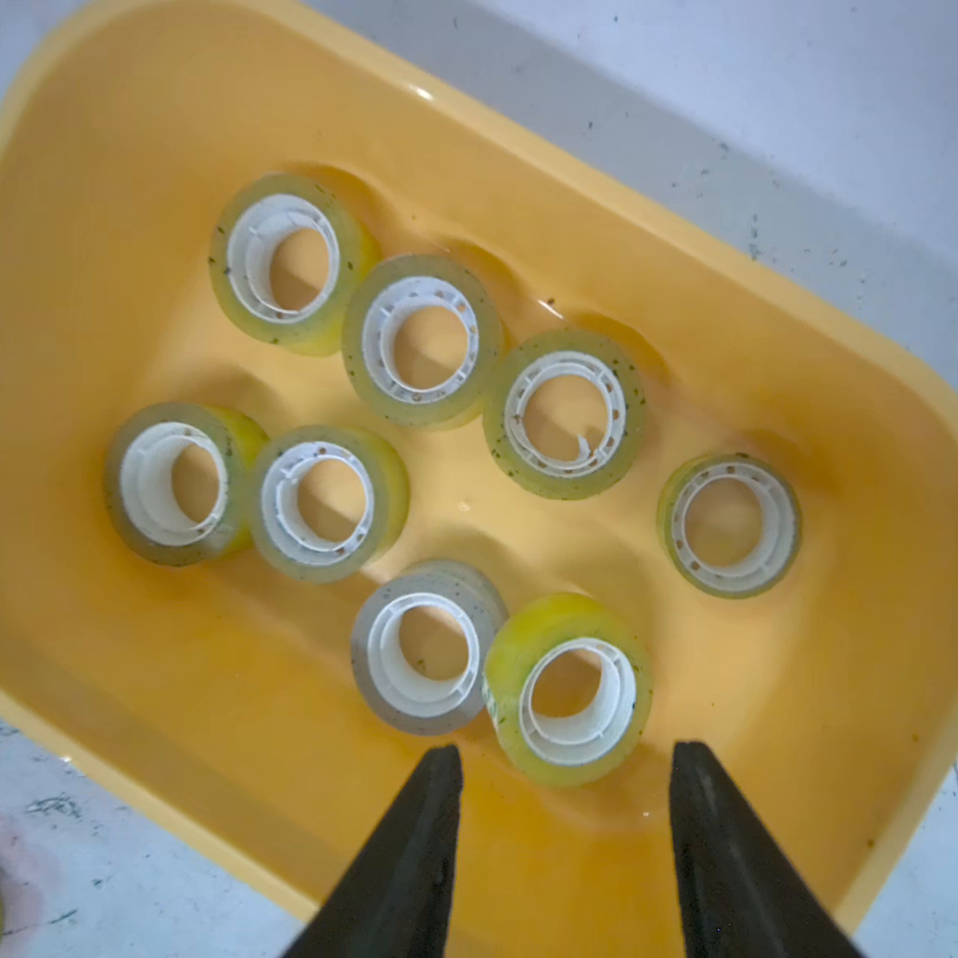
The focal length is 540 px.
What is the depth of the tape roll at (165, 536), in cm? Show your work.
True size ~ 4.7 cm
Opposite edges: (166, 564), (193, 404)
Apparent size = sqrt((193 - 166)**2 + (564 - 404)**2) = 162 px
Distance from the camera = focal length * true size / apparent size = 540 * 4.7 / 162 = 15.7 cm
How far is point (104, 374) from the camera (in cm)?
16.8
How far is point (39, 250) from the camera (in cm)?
13.8
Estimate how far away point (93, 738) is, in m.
0.12
